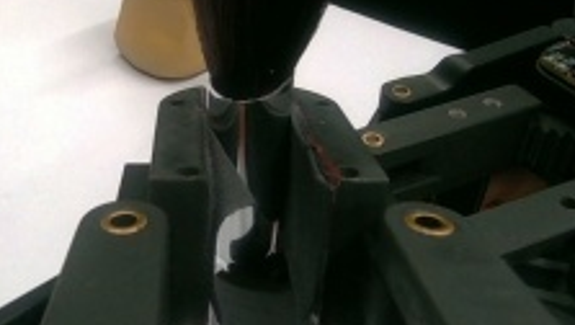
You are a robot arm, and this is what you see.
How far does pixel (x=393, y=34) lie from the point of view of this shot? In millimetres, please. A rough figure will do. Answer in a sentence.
The camera sees pixel (x=393, y=34) at a depth of 504 mm.
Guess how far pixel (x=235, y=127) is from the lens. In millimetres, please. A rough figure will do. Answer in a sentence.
Seen from the camera, pixel (x=235, y=127) lies at a depth of 92 mm.
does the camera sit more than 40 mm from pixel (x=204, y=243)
yes
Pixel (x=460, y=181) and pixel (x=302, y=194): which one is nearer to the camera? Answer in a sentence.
Between pixel (x=460, y=181) and pixel (x=302, y=194), the lens is nearest to pixel (x=302, y=194).
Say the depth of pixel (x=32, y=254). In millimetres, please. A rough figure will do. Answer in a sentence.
The depth of pixel (x=32, y=254) is 235 mm.
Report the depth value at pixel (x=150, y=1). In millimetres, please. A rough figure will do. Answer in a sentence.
Relative to the camera, pixel (x=150, y=1) sits at a depth of 331 mm.
